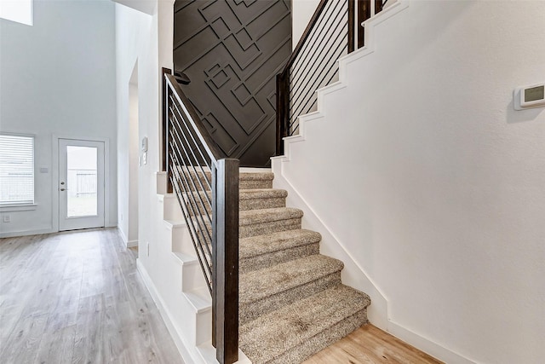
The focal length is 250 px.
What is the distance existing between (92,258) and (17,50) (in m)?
4.73

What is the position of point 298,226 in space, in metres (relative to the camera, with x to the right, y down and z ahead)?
(0.25, 0.42, 2.35)

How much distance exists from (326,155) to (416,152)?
74cm

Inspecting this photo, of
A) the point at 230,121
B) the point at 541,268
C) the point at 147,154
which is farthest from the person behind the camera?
the point at 230,121

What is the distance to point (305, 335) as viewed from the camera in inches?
54.9

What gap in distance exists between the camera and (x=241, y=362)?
118cm

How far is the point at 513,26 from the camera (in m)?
1.19

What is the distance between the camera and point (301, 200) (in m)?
2.38

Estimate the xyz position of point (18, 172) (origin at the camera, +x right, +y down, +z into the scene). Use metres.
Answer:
(-5.06, -0.19, 4.92)

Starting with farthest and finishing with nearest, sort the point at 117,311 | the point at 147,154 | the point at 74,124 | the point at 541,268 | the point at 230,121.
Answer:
1. the point at 74,124
2. the point at 230,121
3. the point at 147,154
4. the point at 117,311
5. the point at 541,268

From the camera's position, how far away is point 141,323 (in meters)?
1.92

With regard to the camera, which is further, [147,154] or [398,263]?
[147,154]

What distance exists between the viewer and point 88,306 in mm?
2180

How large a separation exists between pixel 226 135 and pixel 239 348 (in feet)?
8.64

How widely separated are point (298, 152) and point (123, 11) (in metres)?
4.53

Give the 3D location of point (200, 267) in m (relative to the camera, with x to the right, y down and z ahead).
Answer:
(-0.46, 0.55, 1.58)

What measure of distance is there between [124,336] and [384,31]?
9.30ft

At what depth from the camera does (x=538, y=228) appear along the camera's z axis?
1.12m

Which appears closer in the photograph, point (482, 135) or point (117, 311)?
point (482, 135)

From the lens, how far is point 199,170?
2418 mm

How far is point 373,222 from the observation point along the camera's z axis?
1.77 m

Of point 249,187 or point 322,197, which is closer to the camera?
point 322,197

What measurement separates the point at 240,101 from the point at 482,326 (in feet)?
10.9
